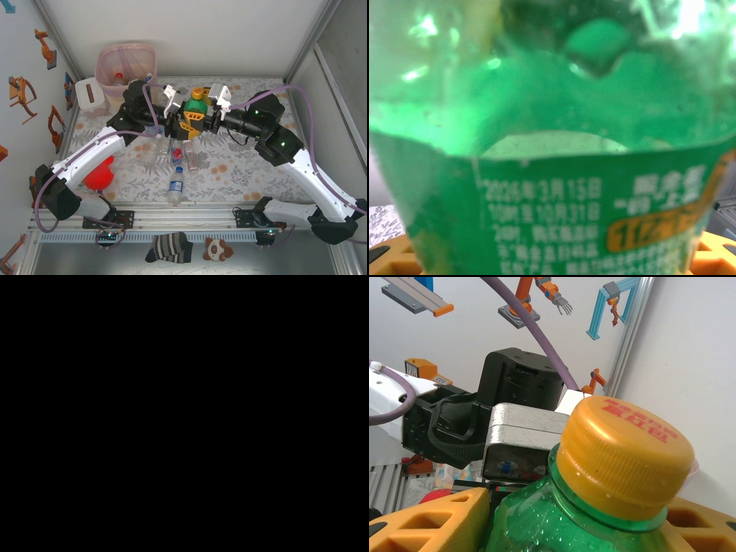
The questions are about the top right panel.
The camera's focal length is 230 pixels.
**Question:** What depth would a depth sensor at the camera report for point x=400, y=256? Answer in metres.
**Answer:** 0.060 metres

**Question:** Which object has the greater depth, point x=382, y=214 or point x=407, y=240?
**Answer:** point x=382, y=214

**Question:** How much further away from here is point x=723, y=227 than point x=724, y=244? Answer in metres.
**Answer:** 0.367 metres

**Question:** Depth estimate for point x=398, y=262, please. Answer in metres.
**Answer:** 0.058 metres

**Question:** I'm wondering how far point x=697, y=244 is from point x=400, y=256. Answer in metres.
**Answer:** 0.082 metres

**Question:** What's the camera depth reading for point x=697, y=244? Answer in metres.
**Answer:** 0.063 metres

